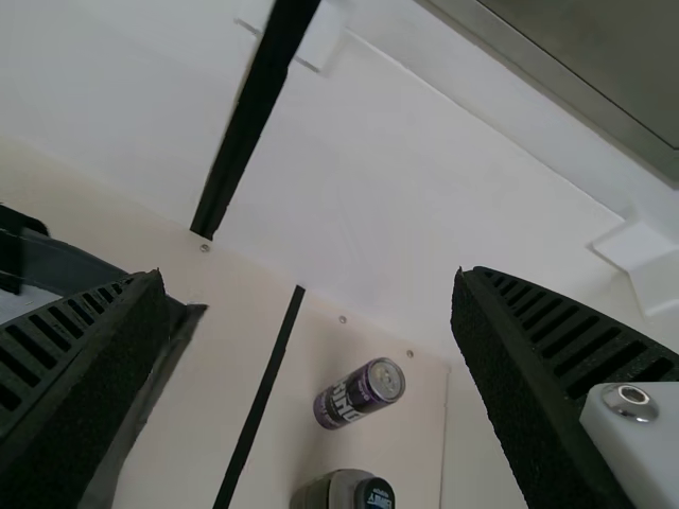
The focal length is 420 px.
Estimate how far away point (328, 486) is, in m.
0.446
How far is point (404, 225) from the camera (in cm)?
56.6
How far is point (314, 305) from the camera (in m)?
0.703
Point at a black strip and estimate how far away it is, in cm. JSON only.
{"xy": [256, 110], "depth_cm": 48.2}
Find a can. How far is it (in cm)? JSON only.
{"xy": [376, 386], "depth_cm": 49.9}
